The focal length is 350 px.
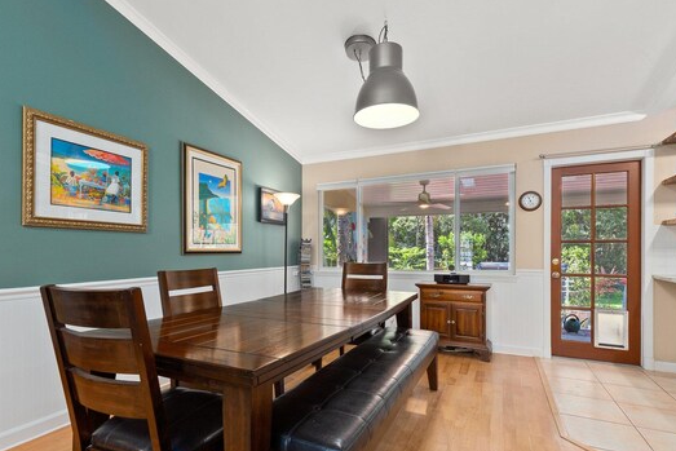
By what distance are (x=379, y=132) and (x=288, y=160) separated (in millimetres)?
1313

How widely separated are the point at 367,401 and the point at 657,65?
3412 millimetres

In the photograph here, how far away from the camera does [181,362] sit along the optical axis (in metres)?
1.12

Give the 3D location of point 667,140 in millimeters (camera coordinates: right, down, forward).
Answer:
(2949, -757, 3319)

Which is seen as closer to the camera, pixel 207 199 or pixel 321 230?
pixel 207 199

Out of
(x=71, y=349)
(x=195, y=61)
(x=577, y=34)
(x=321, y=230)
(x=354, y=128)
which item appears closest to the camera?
(x=71, y=349)

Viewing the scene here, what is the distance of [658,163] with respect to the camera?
11.3 feet

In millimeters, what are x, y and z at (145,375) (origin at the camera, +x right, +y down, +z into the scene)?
(-599, 466, 1034)

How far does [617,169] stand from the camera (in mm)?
3631

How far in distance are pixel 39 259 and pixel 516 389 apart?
358 cm

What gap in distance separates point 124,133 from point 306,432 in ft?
8.29

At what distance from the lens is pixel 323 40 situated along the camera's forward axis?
2.81 meters

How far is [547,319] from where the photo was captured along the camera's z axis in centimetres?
375

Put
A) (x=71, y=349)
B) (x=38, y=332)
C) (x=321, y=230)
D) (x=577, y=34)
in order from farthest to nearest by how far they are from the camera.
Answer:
(x=321, y=230) → (x=577, y=34) → (x=38, y=332) → (x=71, y=349)

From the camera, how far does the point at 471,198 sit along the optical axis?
13.8 ft

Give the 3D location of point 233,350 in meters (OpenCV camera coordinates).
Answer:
(-0.38, 0.45, 1.21)

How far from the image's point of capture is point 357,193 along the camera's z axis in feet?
15.7

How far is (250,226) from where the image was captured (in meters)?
3.99

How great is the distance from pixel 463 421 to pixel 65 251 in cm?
286

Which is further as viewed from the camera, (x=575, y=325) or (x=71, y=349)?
(x=575, y=325)

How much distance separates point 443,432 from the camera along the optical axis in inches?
84.6

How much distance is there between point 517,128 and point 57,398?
468cm

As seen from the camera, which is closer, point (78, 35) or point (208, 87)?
point (78, 35)
